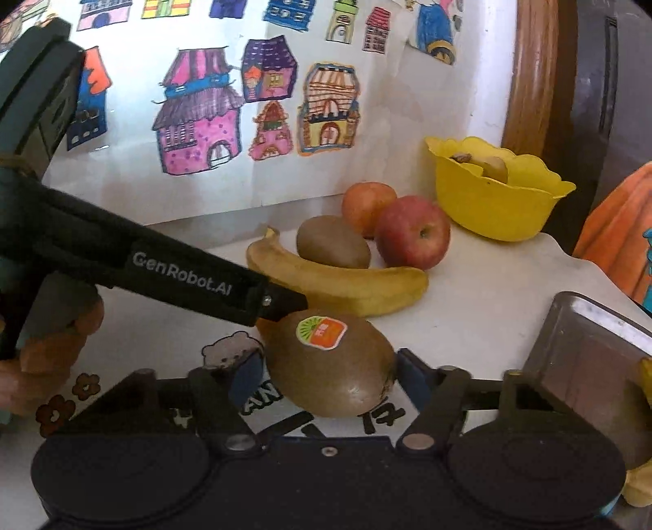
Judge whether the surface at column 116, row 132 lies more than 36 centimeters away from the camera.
nope
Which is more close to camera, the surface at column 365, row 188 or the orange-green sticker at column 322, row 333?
the orange-green sticker at column 322, row 333
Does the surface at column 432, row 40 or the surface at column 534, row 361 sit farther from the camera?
the surface at column 432, row 40
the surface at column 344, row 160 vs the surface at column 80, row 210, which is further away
the surface at column 344, row 160
